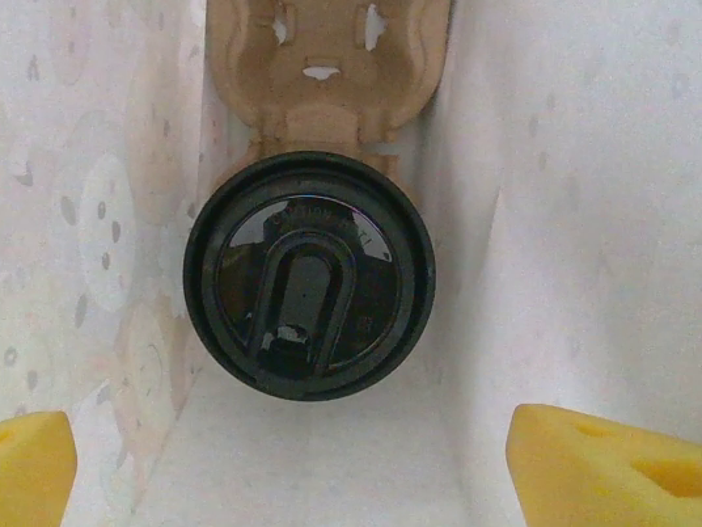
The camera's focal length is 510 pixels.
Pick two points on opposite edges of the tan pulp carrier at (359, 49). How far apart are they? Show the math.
Actual size ≈ 11.1 cm
Opposite edges: (206, 49), (445, 49)
Size in pixels = 445 - 206 = 239 px
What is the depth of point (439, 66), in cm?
23.7
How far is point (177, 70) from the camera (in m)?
0.200
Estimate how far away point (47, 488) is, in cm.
8.5
